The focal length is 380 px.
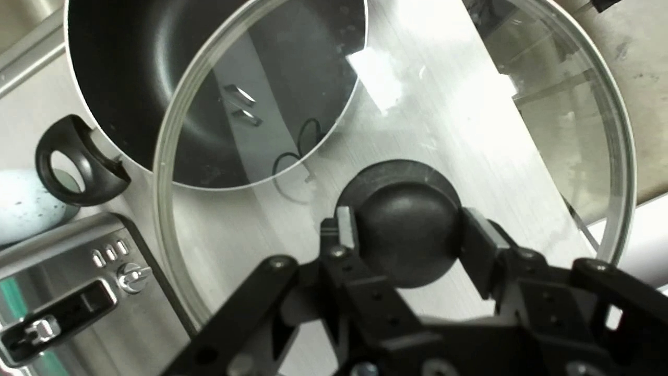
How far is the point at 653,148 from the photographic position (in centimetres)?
122.0

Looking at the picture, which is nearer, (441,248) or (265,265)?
(265,265)

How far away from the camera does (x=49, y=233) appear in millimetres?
387

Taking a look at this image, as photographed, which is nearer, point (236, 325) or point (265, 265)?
point (236, 325)

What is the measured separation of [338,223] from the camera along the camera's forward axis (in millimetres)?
152

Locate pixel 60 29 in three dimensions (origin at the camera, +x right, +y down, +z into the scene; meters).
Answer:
(-0.307, -0.179, 0.430)

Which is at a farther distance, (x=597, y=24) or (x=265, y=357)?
(x=597, y=24)

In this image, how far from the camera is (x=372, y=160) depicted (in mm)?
398

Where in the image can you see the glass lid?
(282, 224)

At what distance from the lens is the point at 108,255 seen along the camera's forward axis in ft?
1.367

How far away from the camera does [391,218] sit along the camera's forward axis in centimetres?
15.5

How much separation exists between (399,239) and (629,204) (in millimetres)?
126

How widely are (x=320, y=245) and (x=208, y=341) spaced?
0.184 feet

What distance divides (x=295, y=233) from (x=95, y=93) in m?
0.229

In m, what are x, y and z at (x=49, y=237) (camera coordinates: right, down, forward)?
(-0.284, 0.048, 0.382)

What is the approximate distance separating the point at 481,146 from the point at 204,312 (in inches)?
11.62

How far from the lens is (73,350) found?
0.391m

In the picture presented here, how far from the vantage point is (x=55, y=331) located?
345 mm
